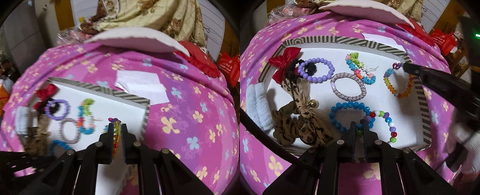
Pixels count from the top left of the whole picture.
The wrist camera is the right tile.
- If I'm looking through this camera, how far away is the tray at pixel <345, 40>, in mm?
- Looks like 176 mm.
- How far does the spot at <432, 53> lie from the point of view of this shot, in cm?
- Roughly 35.1 cm.
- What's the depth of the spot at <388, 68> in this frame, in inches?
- It's 8.0 in away.
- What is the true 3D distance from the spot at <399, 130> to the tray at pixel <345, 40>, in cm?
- It's about 22.2 cm.
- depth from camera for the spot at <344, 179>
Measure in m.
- Its depth is about 0.102 m.
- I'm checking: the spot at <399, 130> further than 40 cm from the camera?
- no
